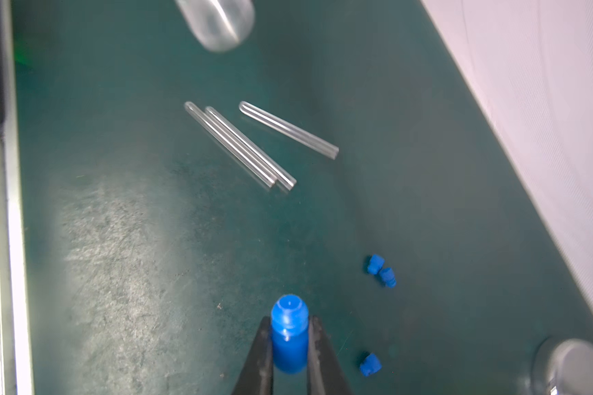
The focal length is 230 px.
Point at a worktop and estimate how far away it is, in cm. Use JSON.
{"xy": [128, 249], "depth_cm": 24.8}
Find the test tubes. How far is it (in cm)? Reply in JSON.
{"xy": [250, 147], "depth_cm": 31.9}
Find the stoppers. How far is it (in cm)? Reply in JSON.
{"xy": [375, 263], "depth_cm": 30.6}
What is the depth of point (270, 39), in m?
0.39
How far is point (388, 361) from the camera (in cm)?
28.0
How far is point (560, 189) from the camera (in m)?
0.40
